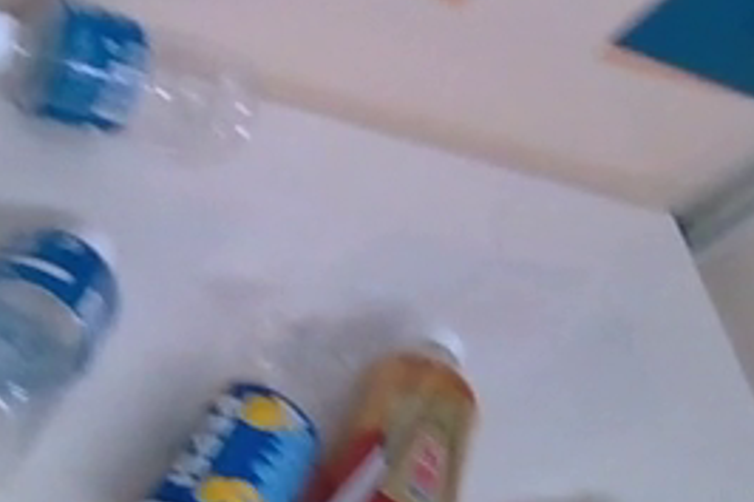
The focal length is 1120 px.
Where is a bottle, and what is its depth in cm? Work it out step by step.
Position in the image: (75, 63)
Opposite edges: (95, 129), (124, 16)
Size in the image = √((124 - 95)² + (129 - 16)²) = 117 px
Actual size ≈ 6.0 cm
Depth = focal length · actual size / size in the image = 1120 · 6.0 / 117 = 57.4 cm
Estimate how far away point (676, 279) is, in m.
0.893
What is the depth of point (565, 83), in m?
0.792
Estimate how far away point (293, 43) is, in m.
0.696
